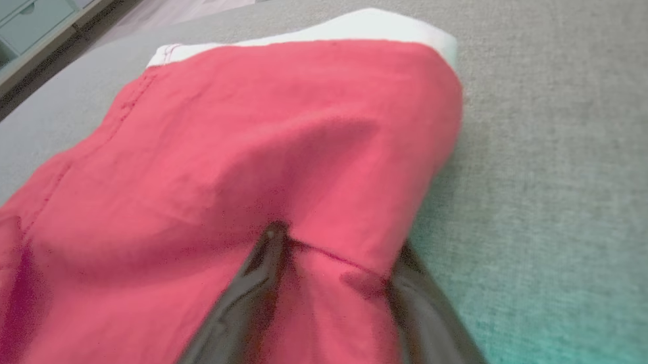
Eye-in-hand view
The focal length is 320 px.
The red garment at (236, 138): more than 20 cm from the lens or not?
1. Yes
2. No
2
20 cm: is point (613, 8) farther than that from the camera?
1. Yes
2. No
2
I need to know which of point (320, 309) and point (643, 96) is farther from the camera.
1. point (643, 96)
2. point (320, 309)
1
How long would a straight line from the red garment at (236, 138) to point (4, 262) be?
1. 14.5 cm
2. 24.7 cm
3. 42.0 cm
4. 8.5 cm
4
